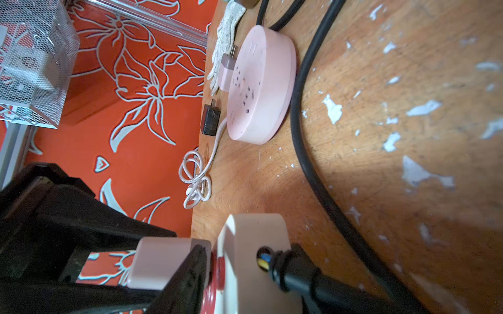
I need to move sideways to line up with the pale pink plug at [160, 261], and the move is 4.9 cm to the left.
The pale pink plug at [160, 261] appears at a camera distance of 9.9 cm.
